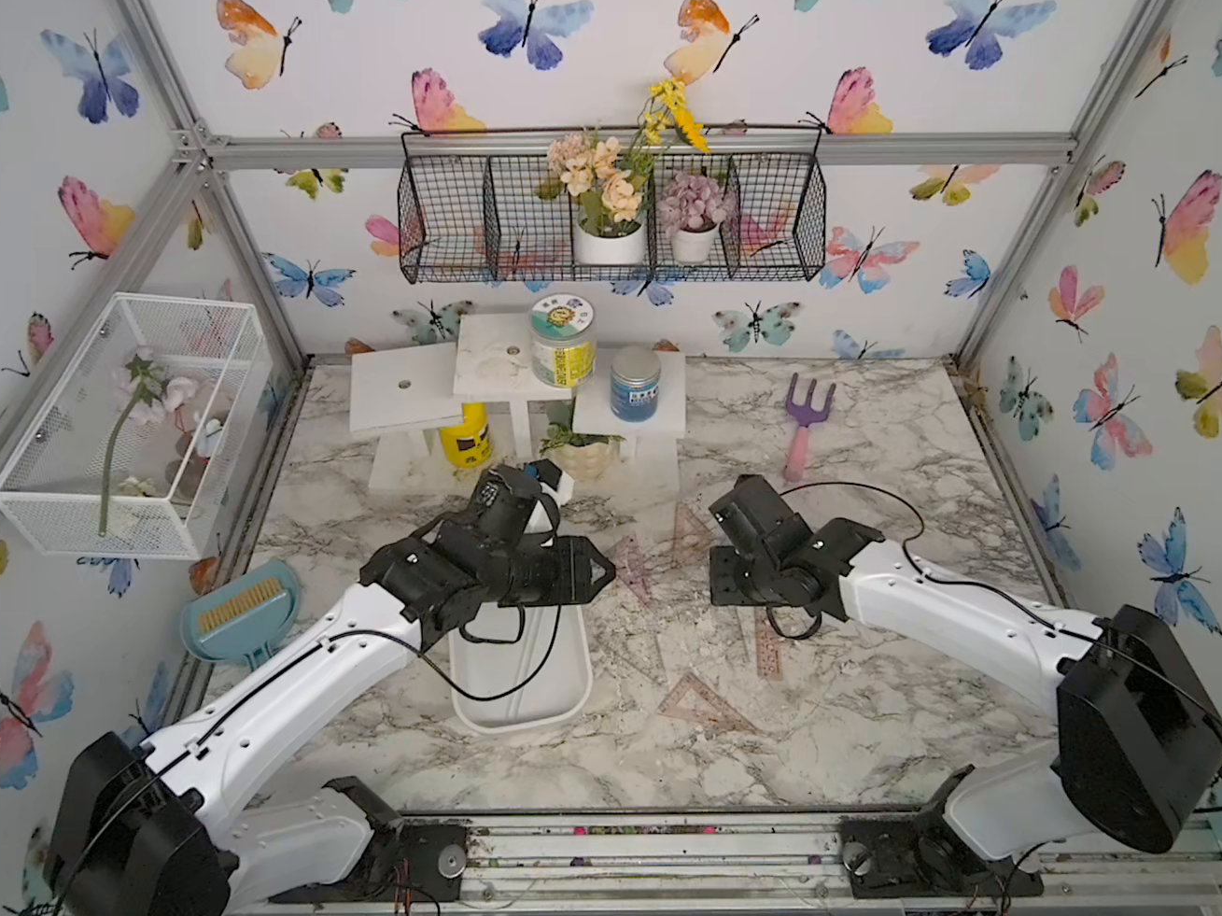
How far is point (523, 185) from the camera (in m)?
0.97
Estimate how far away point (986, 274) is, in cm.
113.9
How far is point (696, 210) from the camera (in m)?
0.91
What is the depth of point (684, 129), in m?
0.88
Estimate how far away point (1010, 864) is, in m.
0.75
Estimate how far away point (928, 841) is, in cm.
66.2
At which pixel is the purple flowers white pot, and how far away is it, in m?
(694, 204), 0.909 m
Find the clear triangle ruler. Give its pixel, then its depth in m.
(644, 650), 0.909 m
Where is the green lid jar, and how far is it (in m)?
(564, 330), 0.834 m
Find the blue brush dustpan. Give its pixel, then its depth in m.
(234, 622), 0.920 m
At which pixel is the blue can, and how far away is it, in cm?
(635, 373), 88.7 cm
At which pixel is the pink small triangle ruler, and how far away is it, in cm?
(729, 716), 85.7 cm
